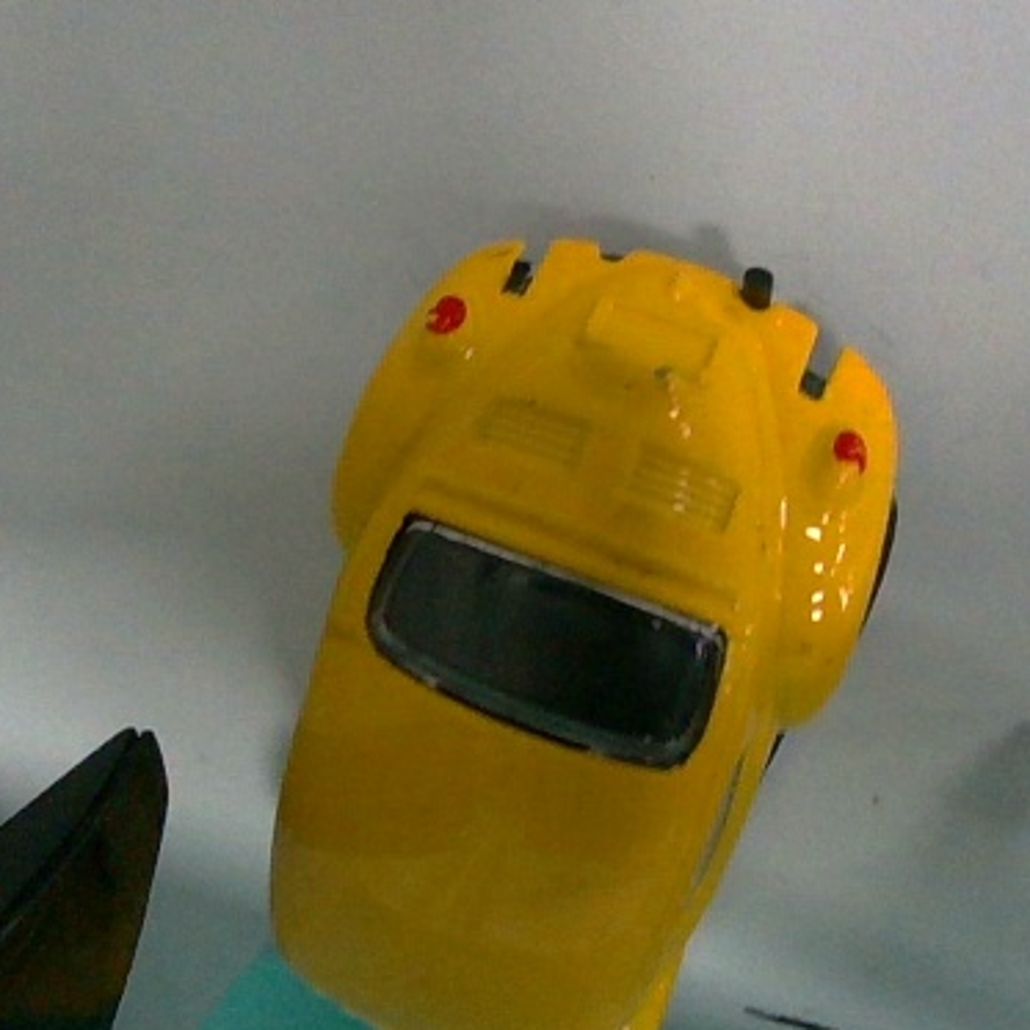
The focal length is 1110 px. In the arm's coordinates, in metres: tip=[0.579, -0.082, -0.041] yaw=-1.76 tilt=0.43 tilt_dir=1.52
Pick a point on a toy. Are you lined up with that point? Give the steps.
Toy: pixel (578, 680)
Spot straight below the gripper: (587, 736)
Offset right in the image ~ 0.003 m
Offset up in the image ~ 0.022 m
Image right, in the arm's axes = (cos(yaw), sin(yaw)) = (cos(-1.76), sin(-1.76)) = (-0.188, -0.982)
Image up, in the arm's axes = (-sin(yaw), cos(yaw)) = (0.982, -0.188)
Move = offset right * image right + offset up * image up = 0.003 * (-0.188, -0.982) + 0.022 * (0.982, -0.188) = (0.021, -0.007) m
New position = tip + move = (0.579, -0.082) + (0.021, -0.007) = (0.600, -0.089) m
Length of the move = sqrt(0.021**2 + (-0.007)**2) = 0.022 m
Lined up (within 0.02 m)? 0.022 >= 0.02, so no
